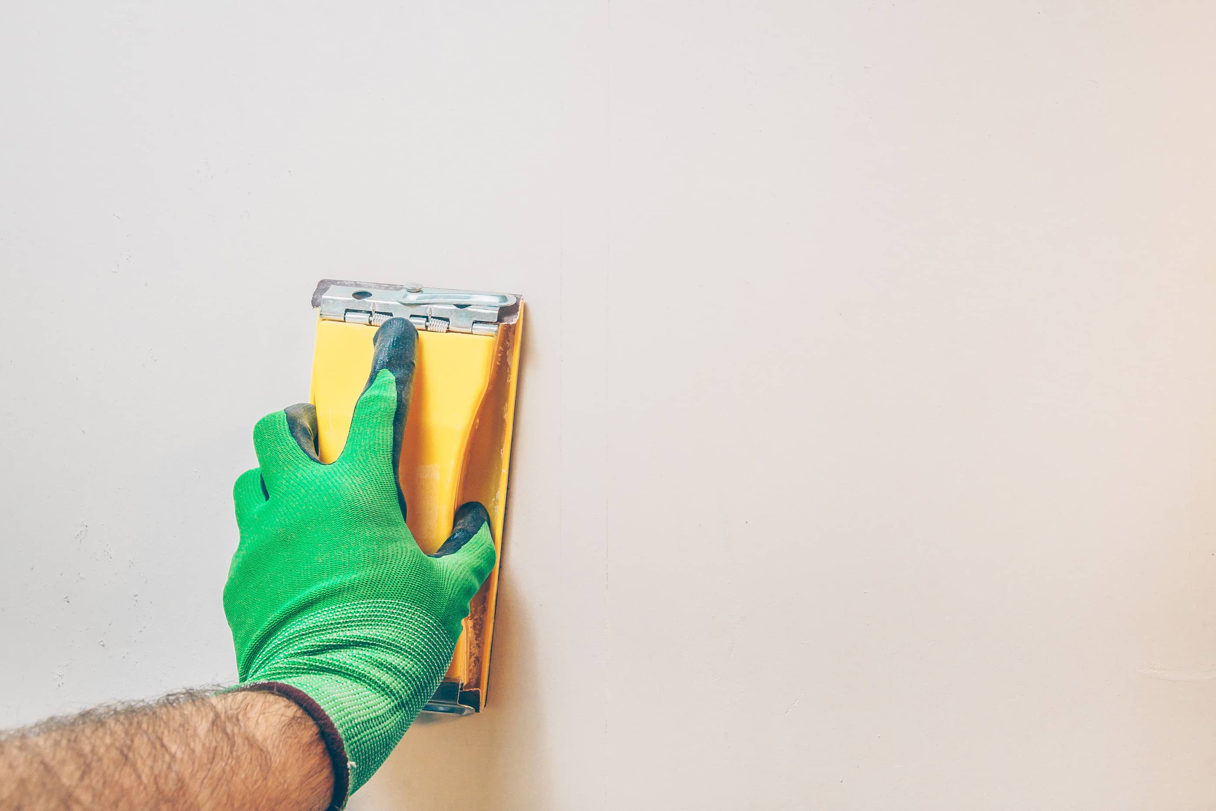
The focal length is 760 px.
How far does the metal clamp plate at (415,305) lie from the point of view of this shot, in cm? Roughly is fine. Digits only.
34
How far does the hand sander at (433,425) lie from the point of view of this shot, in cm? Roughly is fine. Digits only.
33
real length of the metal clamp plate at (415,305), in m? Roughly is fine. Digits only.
0.09
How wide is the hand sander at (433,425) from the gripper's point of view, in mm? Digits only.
88
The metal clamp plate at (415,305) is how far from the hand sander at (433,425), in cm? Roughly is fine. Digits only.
6
